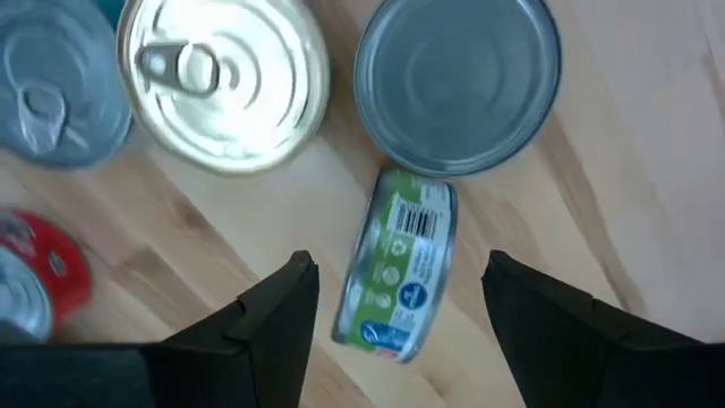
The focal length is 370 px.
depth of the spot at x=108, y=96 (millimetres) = 156
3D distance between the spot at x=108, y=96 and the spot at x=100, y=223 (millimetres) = 98
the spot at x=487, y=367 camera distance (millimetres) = 253
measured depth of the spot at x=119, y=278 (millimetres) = 234
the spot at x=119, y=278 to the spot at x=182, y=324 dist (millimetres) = 50
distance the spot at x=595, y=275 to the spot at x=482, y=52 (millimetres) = 159
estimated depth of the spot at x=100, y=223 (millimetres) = 219
